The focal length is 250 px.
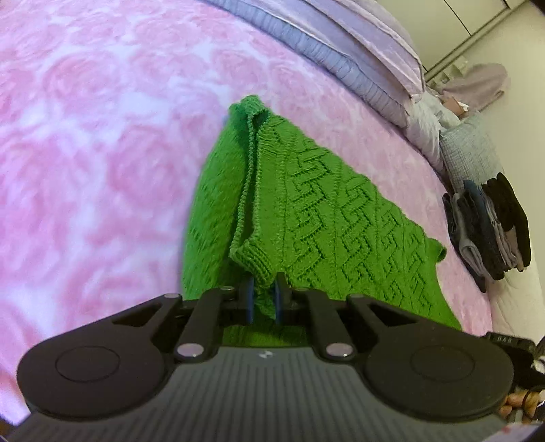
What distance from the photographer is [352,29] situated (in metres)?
0.483

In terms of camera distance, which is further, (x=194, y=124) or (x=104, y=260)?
(x=194, y=124)

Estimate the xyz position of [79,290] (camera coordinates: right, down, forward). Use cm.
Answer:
(-12.6, 5.1, 12.9)

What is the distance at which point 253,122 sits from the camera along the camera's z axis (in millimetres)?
212

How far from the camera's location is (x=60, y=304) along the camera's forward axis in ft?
0.377

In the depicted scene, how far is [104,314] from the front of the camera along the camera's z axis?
0.429 feet

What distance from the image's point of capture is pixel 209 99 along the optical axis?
29.3 cm

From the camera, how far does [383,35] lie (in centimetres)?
47.5

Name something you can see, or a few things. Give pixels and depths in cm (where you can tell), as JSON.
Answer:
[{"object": "pink rose-pattern blanket", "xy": [102, 153], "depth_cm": 18.0}, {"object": "green knit garment", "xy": [324, 218]}]

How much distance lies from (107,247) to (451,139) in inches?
41.78

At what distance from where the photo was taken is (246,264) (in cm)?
14.2

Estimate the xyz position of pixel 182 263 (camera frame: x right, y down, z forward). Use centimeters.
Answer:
(-6.3, 3.7, 17.9)

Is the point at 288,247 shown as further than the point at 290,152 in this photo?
No

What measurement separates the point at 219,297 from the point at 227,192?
10.1 cm

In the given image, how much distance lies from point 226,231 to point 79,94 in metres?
0.221

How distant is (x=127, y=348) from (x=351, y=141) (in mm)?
500

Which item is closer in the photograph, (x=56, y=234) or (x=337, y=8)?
(x=56, y=234)

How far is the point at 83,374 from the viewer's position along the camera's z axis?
0.039 metres
